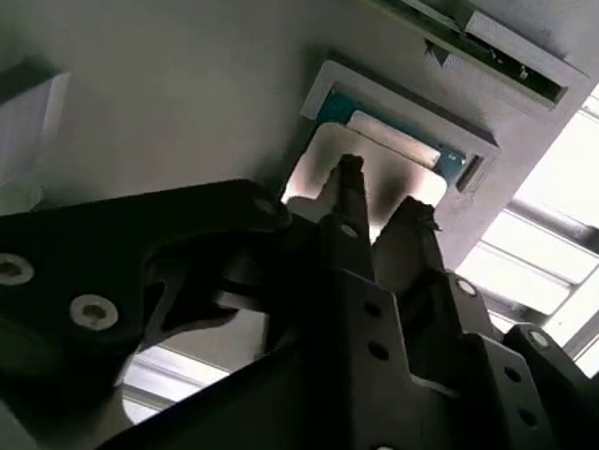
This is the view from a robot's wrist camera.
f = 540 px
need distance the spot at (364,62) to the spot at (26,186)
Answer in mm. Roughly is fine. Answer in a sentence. My estimate is 122 mm.
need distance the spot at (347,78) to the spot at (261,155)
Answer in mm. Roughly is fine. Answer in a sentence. My estimate is 41 mm.
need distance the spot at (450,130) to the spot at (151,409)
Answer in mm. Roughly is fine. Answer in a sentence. My estimate is 187 mm.
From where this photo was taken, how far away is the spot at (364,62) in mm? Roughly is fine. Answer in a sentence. The depth is 155 mm.
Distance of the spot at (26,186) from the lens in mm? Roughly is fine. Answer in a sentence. The camera is 188 mm from the spot at (26,186).
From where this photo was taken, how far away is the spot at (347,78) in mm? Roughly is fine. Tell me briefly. 146 mm or so.
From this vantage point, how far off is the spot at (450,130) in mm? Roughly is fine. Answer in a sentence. That's 151 mm.
